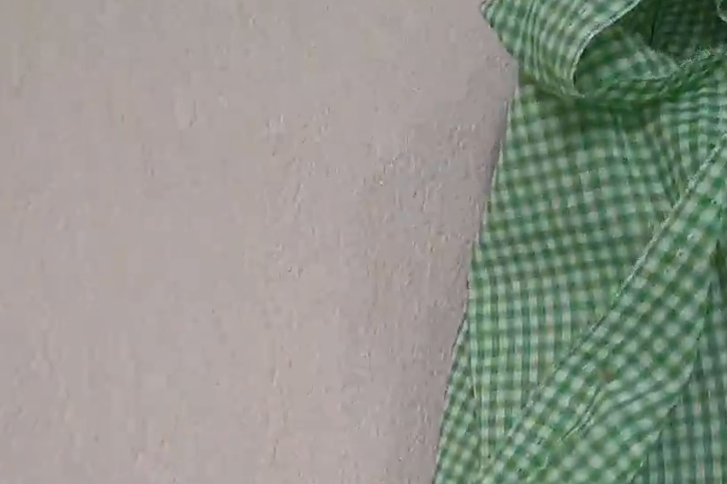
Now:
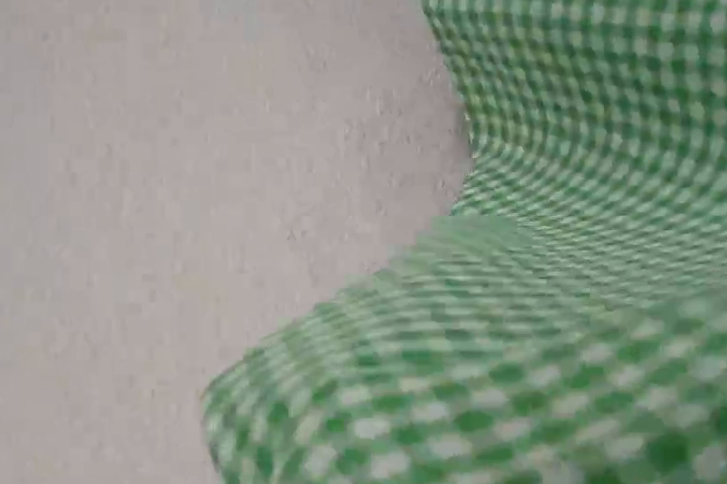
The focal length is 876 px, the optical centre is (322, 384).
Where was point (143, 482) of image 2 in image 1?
[349, 7]
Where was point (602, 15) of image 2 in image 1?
out of view
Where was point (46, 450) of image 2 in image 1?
out of view
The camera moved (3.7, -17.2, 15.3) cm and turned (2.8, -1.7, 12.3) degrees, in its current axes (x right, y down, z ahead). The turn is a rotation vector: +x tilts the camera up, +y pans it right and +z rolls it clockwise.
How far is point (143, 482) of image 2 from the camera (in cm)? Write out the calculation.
In image 1: (349, 7)
Lens distortion: small
Corrected for the turn = (349, 7) rotated by (-2.8, 1.7, -12.3) degrees = (299, 57)
Shift in y = 57 - 482 = -425 px
Pixels from centre = 57 - 384 = -327 px
Depth = (focal length * move down - pixels from centre * move ahead) / shift = (876 * (-17.2) - (-327) * 15.3) / (-425) = (-15067.2 - (-5003.1)) / (-425) = -10064.1 / (-425) = 23.7 cm
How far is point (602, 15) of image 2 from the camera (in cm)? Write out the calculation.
In image 1: out of view, so can't triangulate
Depth by eye: about 19.6 cm
